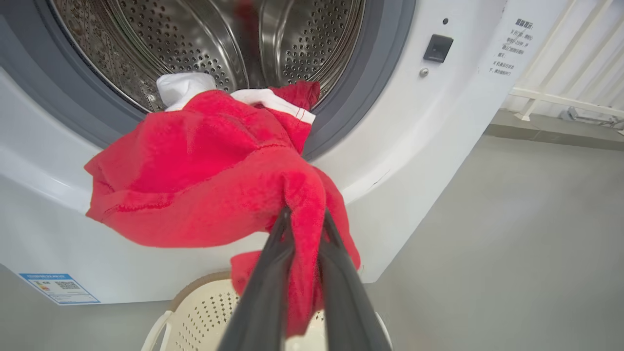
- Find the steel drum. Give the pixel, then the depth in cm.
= 220,39, 47.9 centimeters
